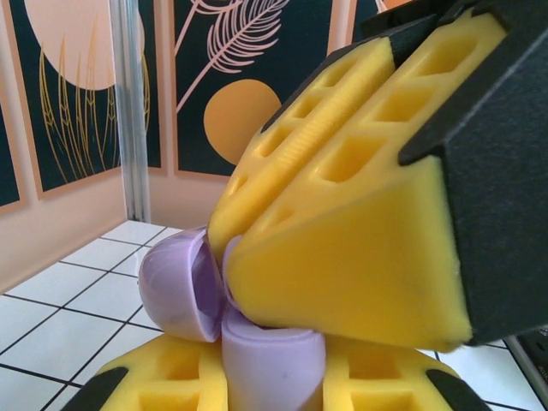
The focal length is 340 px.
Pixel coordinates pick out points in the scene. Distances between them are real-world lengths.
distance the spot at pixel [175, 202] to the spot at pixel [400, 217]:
31.3 inches
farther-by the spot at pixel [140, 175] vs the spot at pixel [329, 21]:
6.7 inches
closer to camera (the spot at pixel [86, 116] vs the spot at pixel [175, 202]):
the spot at pixel [86, 116]
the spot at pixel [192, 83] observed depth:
27.6 inches
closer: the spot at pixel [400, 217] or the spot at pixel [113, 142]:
the spot at pixel [400, 217]
